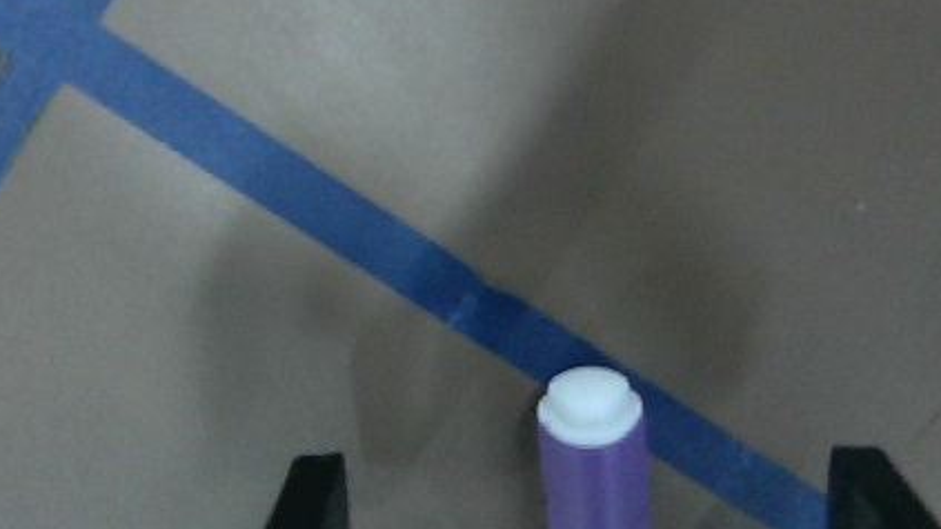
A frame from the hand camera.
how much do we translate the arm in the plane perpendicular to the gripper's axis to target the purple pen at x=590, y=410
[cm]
right by 0.0 cm, up by 1.8 cm
